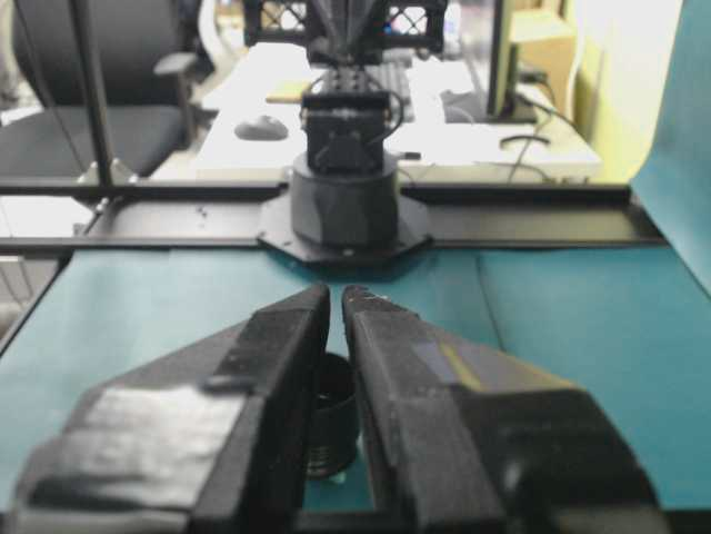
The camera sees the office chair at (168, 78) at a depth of 224.8 centimetres.
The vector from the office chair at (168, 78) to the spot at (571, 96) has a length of 126.8 centimetres.
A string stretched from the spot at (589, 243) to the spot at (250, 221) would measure 43.0 centimetres.
